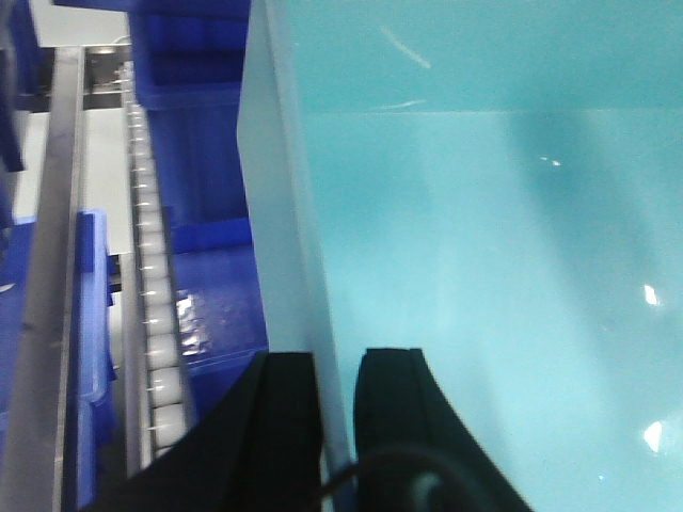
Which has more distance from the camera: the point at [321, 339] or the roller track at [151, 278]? the roller track at [151, 278]
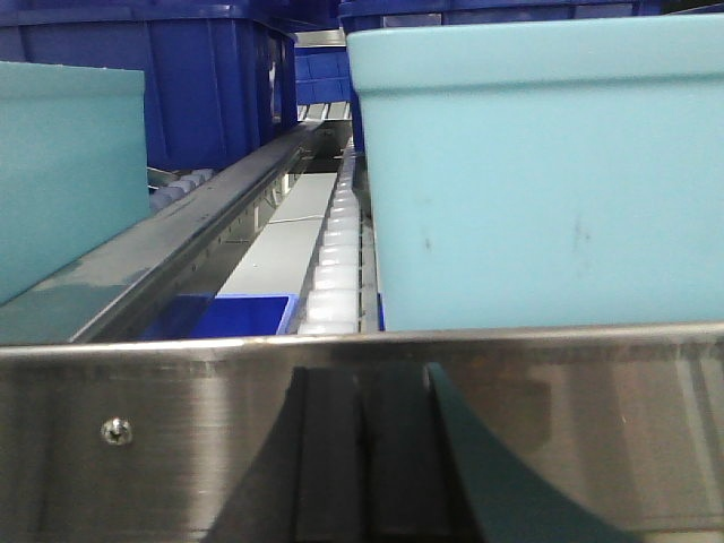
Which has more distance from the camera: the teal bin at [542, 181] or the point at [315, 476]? the teal bin at [542, 181]
